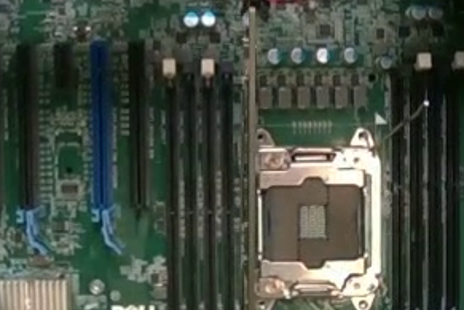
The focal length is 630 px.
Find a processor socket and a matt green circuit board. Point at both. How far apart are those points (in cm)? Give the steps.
Processor socket: pixel (321, 229), depth ≈ 35.1 cm
Matt green circuit board: pixel (83, 173), depth ≈ 35.3 cm
Offset across the image ≈ 13.7 cm
Depth offset = 35.3 − 35.1 = 0.2 cm
Total distance = √(offset across the image² + depth offset²) = √(13.7² + 0.2²) = 13.7 cm
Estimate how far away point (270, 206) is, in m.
0.351
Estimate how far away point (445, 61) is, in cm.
34.0
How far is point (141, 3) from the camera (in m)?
0.352
